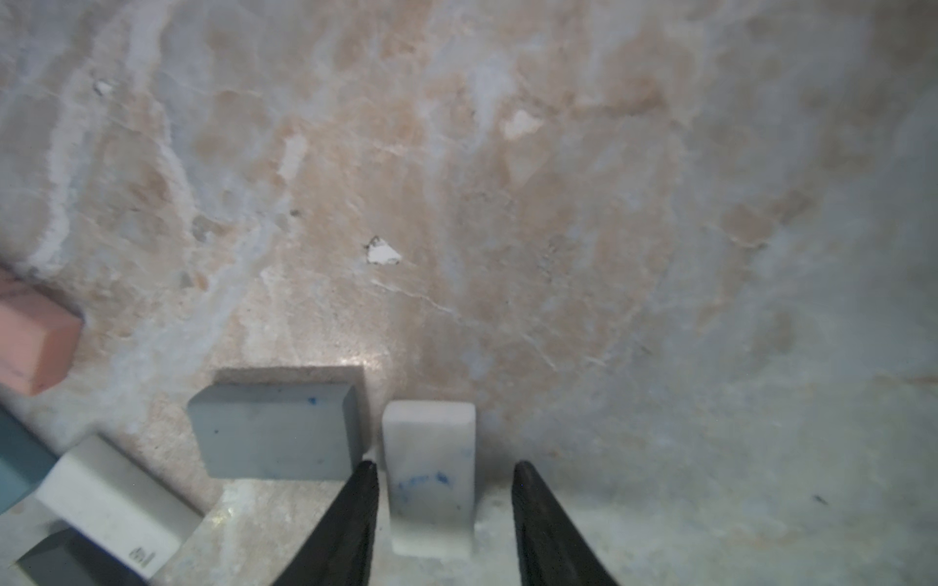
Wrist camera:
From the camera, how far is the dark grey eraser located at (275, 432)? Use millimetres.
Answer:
Somewhere near 90 mm.
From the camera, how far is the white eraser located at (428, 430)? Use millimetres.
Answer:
Somewhere near 88 mm.
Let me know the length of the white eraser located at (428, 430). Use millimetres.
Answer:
It measures roughly 46 mm.
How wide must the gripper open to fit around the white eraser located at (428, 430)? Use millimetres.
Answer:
My estimate is 24 mm.
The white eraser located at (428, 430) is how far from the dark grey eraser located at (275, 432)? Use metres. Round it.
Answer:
About 0.04 m.
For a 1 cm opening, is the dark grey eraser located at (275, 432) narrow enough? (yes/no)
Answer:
No.
